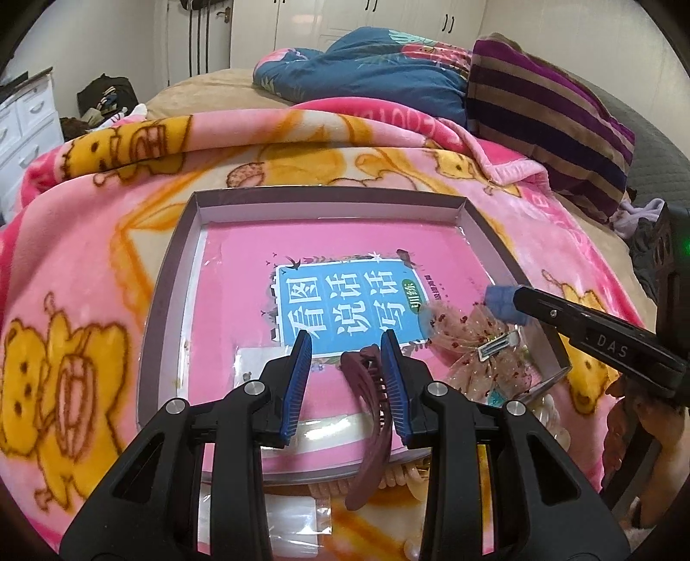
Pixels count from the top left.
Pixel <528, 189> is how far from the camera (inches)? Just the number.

17.3

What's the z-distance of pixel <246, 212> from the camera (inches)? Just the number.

9.5

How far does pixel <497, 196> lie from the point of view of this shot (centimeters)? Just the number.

37.5

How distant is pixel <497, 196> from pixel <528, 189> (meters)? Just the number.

0.158

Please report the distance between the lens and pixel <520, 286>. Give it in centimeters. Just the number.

17.5

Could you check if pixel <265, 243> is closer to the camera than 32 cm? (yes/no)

yes

